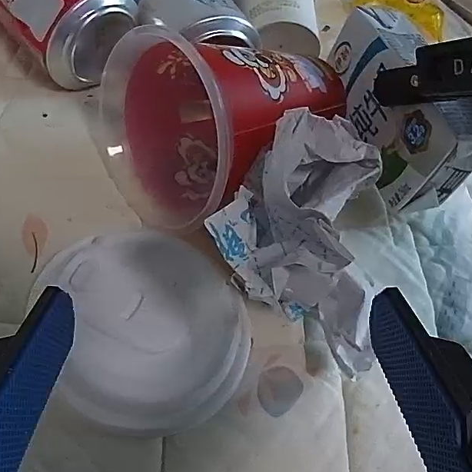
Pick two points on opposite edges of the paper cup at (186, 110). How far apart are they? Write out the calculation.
Physical span ≈ 10.1 cm
Edge pixels: (109, 171), (264, 50)
Apparent span = √((264 - 109)² + (171 - 50)²) = 197 px
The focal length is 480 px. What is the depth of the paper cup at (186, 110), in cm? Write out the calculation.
Distance = focal length · physical span / apparent span = 480 · 10.1 / 197 = 24.6 cm
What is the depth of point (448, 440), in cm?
6.6
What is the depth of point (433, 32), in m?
0.378
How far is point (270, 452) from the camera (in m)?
0.164
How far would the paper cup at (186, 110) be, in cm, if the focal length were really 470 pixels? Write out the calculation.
Distance = focal length · physical span / apparent span = 470 · 10.1 / 197 = 24.1 cm
